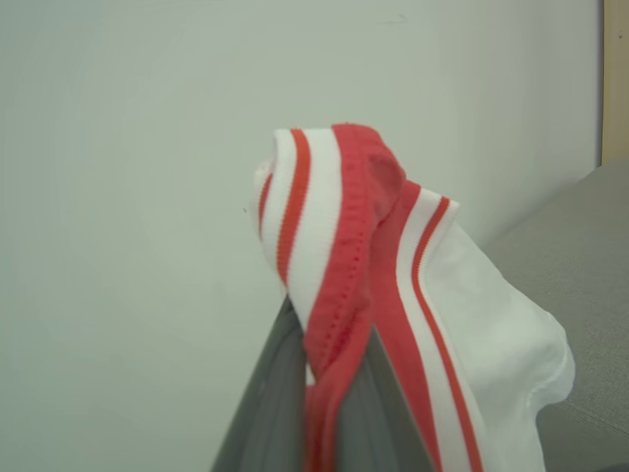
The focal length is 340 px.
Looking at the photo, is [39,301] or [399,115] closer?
[39,301]

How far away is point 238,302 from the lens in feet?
1.827

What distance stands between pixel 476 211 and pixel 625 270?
1.189 ft

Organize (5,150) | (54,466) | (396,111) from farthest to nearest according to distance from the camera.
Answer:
(396,111)
(54,466)
(5,150)

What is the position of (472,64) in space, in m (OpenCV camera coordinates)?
(0.381, -0.414, 0.789)

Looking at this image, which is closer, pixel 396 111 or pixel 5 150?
pixel 5 150

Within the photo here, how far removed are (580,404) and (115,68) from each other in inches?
27.78

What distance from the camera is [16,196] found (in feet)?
1.247

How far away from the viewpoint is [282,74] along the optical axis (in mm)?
541

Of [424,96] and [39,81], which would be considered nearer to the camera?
[39,81]

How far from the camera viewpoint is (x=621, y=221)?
67.9 cm

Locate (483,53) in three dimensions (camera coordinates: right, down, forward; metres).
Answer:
(0.419, -0.450, 0.806)

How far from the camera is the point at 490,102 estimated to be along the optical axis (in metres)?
0.824

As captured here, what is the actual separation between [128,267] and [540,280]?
2.225 ft

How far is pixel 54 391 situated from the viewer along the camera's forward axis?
42.3cm

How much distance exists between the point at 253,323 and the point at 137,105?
37.6 centimetres

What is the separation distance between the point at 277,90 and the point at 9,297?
466 millimetres

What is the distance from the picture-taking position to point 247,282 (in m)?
0.563

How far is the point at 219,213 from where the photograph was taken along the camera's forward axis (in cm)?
51.9

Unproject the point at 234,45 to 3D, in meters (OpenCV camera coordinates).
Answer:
(-0.116, -0.280, 0.492)

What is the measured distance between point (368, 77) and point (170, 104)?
37.1cm

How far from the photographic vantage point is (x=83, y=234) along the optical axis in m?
0.424

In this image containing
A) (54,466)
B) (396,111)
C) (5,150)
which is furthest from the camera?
(396,111)
